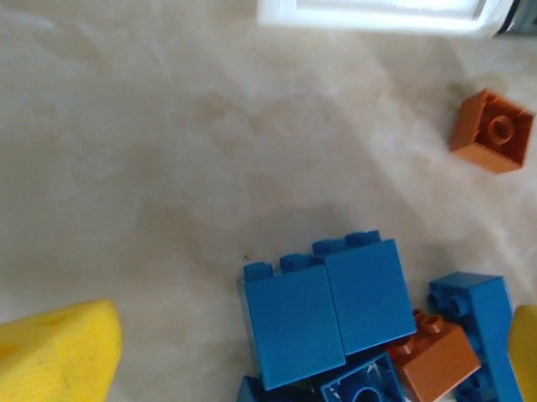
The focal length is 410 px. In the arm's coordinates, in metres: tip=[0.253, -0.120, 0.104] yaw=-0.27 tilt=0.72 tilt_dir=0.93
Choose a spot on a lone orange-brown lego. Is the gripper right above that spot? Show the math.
Lone orange-brown lego: pixel (491, 130)
Going straight down, the gripper lands at: (264, 300)
Gap right in the picture ≈ 0.113 m
Gap up in the picture ≈ 0.078 m
Picture right, in the arm's axes = (cos(yaw), sin(yaw)) = (cos(-0.27), sin(-0.27)) = (0.964, -0.267)
Picture up, in the arm's axes = (-sin(yaw), cos(yaw)) = (0.267, 0.964)
Move = gap right × picture right + gap up × picture up = 0.113 × (0.964, -0.267) + 0.078 × (0.267, 0.964) = (0.130, 0.045) m
New position = tip + move = (0.253, -0.120) + (0.130, 0.045) = (0.383, -0.075) m
Distance to move = √(0.130² + 0.045²) = 0.138 m
Lined up (within 0.02 m)? 0.138 ≥ 0.02, so no
